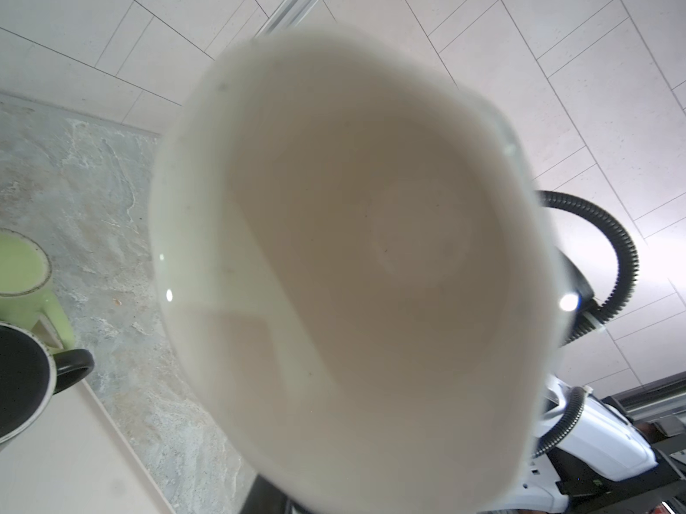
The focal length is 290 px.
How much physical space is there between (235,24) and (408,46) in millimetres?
348

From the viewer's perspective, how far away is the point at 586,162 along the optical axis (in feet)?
2.032

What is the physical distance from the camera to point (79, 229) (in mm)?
362

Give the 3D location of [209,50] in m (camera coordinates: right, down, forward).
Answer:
(-0.271, -0.387, 0.583)

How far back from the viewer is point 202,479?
1.073ft

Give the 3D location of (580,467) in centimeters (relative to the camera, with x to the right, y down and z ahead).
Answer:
(25.2, 21.1, 32.7)

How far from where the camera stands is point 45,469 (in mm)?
217

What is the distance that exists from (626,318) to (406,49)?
0.682 meters

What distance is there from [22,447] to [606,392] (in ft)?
3.198

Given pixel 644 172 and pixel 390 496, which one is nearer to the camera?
pixel 390 496

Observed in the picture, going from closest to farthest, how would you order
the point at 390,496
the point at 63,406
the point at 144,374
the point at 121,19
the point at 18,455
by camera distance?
the point at 390,496 < the point at 18,455 < the point at 63,406 < the point at 144,374 < the point at 121,19

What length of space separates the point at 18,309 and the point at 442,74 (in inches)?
28.48

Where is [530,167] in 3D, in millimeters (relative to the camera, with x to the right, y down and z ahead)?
(371, -164, 635)

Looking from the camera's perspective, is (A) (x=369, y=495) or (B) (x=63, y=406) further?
(B) (x=63, y=406)

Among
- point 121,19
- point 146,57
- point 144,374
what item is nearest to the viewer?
point 144,374

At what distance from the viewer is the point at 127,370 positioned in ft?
1.048

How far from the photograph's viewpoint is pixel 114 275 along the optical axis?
36.9 centimetres

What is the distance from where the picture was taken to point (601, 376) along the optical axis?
2.230 feet

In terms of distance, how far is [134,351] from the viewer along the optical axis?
338 mm

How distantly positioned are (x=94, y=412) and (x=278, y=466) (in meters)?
0.328

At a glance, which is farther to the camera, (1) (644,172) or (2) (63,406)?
(1) (644,172)

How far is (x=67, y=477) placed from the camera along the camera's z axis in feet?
0.741

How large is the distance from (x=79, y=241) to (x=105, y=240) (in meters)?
0.036
